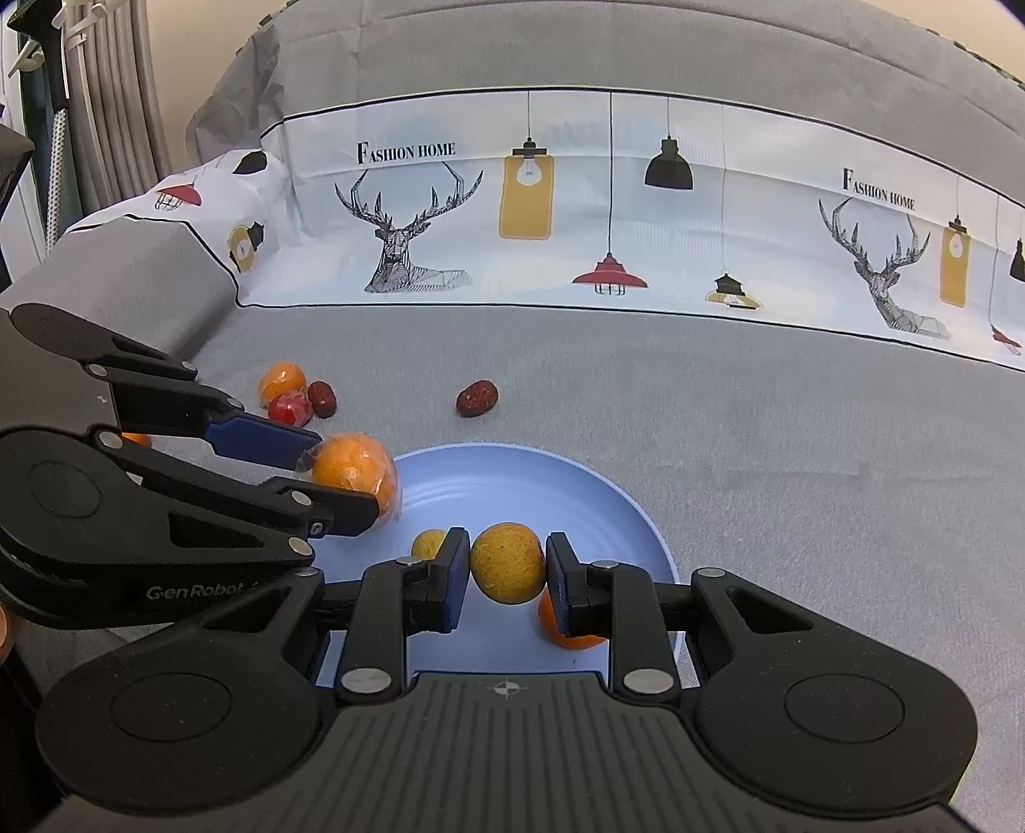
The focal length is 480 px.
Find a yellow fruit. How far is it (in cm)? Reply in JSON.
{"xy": [507, 559], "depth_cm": 13.5}
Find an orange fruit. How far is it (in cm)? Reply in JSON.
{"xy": [282, 377], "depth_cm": 35.7}
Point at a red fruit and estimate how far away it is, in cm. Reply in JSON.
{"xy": [289, 409], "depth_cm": 33.7}
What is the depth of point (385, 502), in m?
0.196
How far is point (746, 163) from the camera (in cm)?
46.0
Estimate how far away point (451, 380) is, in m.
0.387
